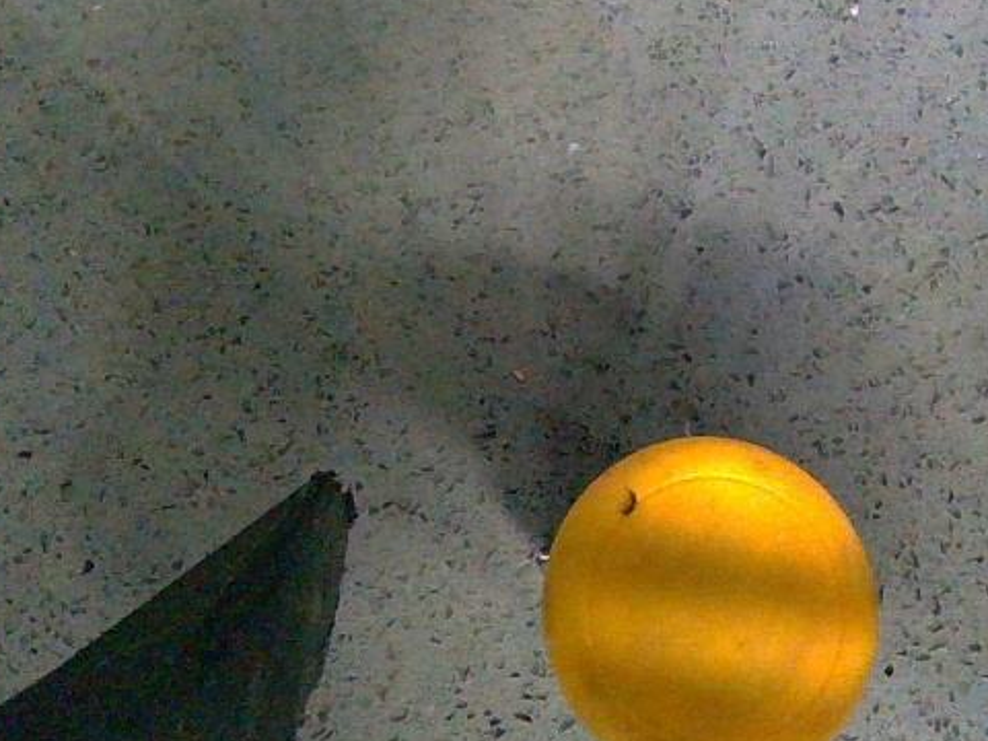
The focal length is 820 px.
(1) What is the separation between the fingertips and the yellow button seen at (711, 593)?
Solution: My estimate: 1.7 cm.
